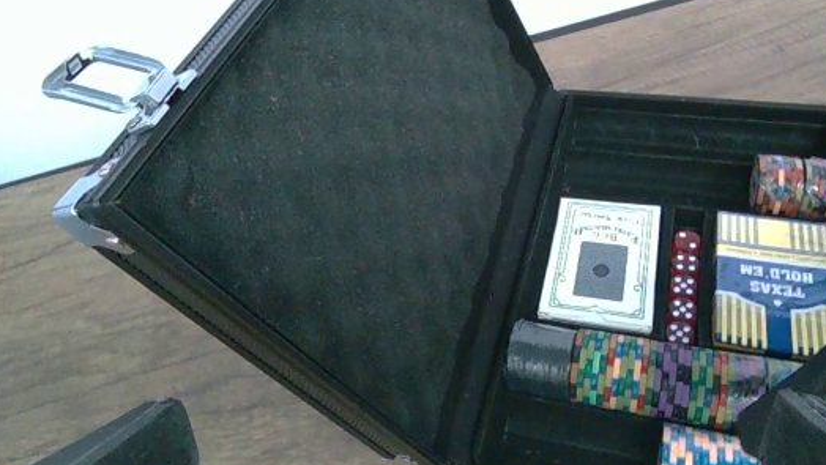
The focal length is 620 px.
Left/right offset of the black briefcase at pixel (338, 185) with respect to the end effector?
a. left by 6 cm b. right by 6 cm
=> a
Gripper needs to go left or right to reach the white card deck at pixel (604, 251)?
a. left b. right
=> b
How far forward is the black briefcase at pixel (338, 185), measured from the fingertips along where the gripper points?
a. 35 cm b. 10 cm c. 19 cm
=> c
How far in front of the tool tip does the white card deck at pixel (604, 251) sit along the gripper's pointing direction, ignoring sideways offset?
a. 26 cm b. 48 cm c. 14 cm
=> a
